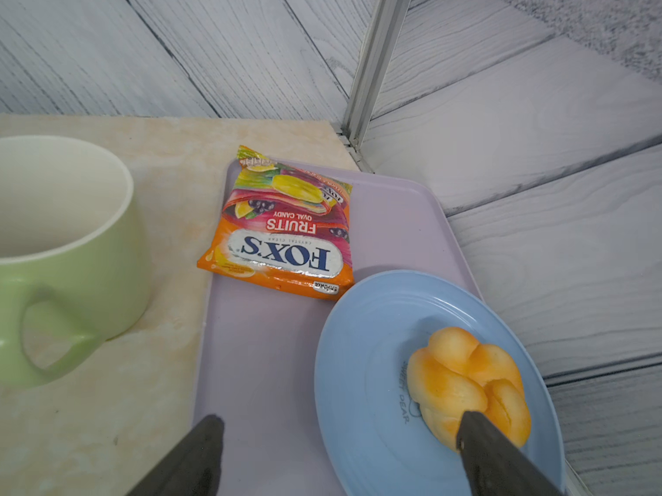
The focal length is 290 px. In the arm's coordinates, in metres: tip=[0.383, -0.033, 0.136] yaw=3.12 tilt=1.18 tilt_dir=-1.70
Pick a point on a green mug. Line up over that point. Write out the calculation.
Green mug: pixel (42, 176)
Spot straight below the gripper: (293, 467)
Gap right in the picture ≈ -0.166 m
Gap up in the picture ≈ 0.114 m
Picture right, in the arm's axes = (cos(yaw), sin(yaw)) = (cos(3.12), sin(3.12)) = (-1.000, 0.022)
Picture up, in the arm's axes = (-sin(yaw), cos(yaw)) = (-0.022, -1.000)
Move = gap right * picture right + gap up * picture up = -0.166 * (-1.000, 0.022) + 0.114 * (-0.022, -1.000) = (0.163, -0.118) m
Target = tip + move = (0.383, -0.033) + (0.163, -0.118) = (0.546, -0.151) m
Distance to move = sqrt(0.163^2 + (-0.118)^2) = 0.201 m
Lined up already (within 0.02 m)? 0.201 >= 0.02, so no
